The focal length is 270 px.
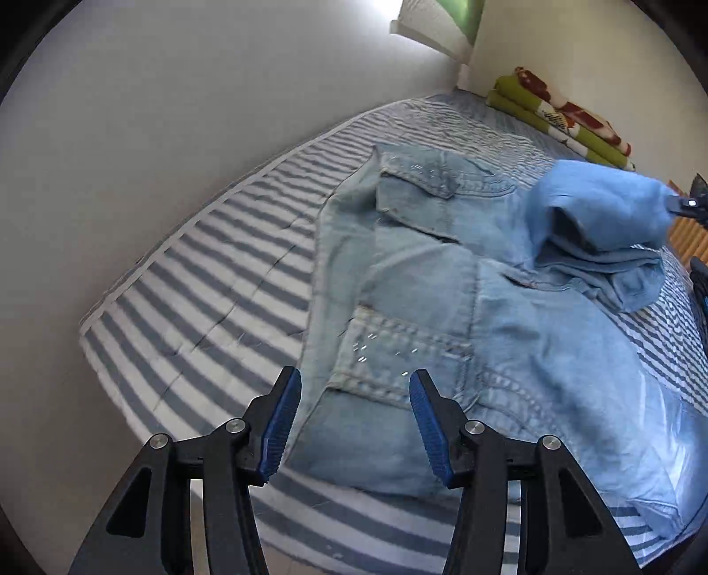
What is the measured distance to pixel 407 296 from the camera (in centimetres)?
17.0

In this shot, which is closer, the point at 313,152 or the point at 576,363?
the point at 576,363

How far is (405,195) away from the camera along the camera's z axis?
0.24m

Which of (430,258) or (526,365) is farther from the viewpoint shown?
(430,258)

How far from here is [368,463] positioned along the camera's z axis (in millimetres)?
121

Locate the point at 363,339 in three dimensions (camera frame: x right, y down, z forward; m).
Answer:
(0.006, 0.022, 0.156)

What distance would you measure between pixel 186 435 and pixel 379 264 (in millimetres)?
166

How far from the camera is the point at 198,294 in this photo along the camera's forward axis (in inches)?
7.30

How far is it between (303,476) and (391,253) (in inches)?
6.03

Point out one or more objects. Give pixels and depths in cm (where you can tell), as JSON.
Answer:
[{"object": "studded back pocket", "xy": [398, 354], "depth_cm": 15.1}, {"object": "folded-back leg", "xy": [602, 212]}, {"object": "jeans", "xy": [443, 319], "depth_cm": 16.1}]

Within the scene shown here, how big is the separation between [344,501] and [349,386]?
66 millimetres

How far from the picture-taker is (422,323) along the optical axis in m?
0.16

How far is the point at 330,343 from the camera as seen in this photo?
6.50 inches

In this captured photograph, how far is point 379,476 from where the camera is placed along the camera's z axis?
0.12m

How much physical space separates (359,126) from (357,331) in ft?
1.40

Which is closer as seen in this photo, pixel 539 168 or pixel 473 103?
pixel 539 168

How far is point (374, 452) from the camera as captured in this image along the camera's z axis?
123mm

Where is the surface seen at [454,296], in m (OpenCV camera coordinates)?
(0.066, -0.004, 0.169)
